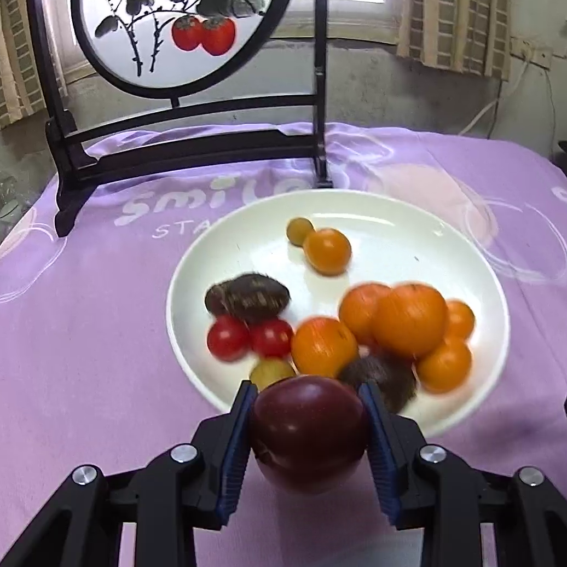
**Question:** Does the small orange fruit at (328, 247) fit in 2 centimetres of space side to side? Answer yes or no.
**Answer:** No

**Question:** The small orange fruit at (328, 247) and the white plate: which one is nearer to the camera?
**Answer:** small orange fruit

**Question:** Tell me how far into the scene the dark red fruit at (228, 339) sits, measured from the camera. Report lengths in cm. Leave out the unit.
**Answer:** 20.9

